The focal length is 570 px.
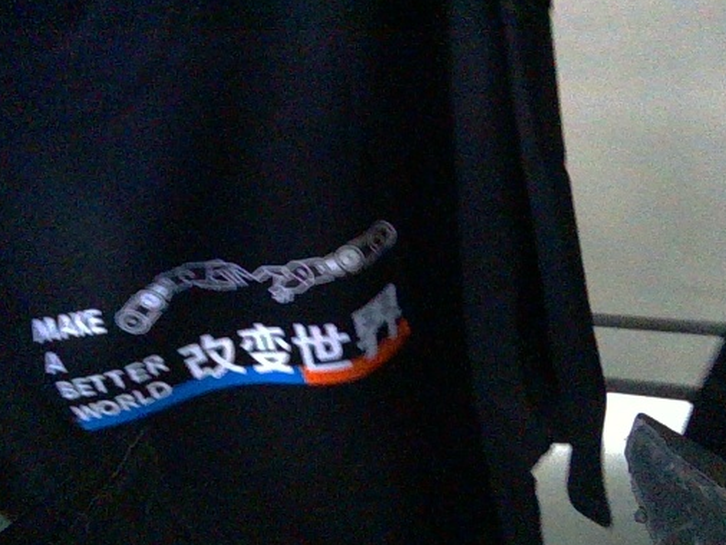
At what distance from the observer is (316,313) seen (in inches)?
12.50

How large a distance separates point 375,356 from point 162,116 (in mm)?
180

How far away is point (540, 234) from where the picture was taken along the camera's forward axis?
274 mm

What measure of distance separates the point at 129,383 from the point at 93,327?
0.138 ft

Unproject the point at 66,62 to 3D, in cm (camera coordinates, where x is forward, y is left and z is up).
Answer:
(23.2, 12.2, 8.7)

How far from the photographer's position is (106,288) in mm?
296

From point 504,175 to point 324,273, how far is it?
103 mm

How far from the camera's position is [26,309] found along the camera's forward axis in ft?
0.981

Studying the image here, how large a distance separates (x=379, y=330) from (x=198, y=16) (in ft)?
0.624

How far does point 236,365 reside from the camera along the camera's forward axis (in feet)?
1.087

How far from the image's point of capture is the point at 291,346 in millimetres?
327

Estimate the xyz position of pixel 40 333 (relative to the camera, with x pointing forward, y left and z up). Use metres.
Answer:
(0.306, 0.179, -0.034)

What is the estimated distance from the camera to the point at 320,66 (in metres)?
0.243

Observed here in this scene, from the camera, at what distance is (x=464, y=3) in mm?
234

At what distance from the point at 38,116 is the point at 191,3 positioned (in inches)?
3.31

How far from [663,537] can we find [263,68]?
0.217 metres

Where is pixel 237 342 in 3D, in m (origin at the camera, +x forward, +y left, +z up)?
(0.326, 0.073, -0.040)

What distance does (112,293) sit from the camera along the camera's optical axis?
0.297 metres
